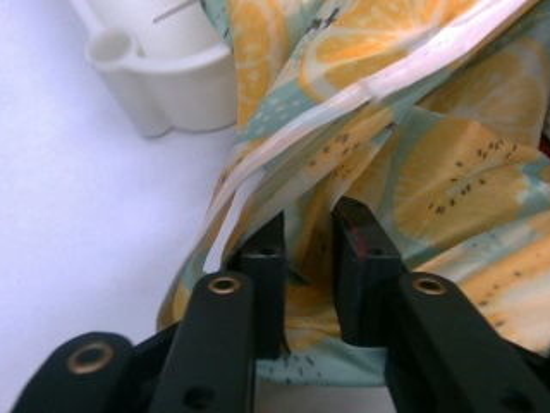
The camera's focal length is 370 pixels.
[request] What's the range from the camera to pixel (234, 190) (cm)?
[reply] 7.4
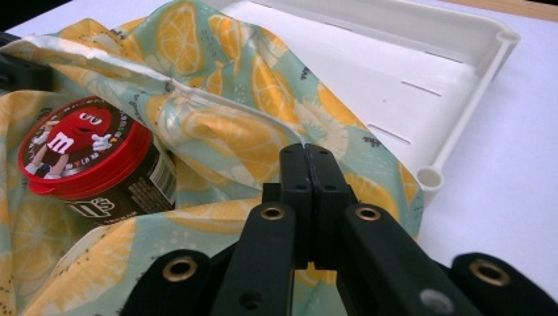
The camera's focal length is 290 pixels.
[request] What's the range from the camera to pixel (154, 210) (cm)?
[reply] 18.1
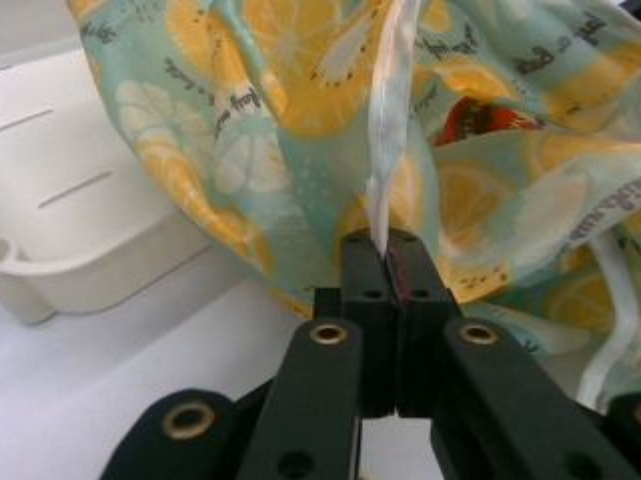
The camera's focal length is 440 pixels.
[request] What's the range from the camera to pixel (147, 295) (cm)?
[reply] 18.2
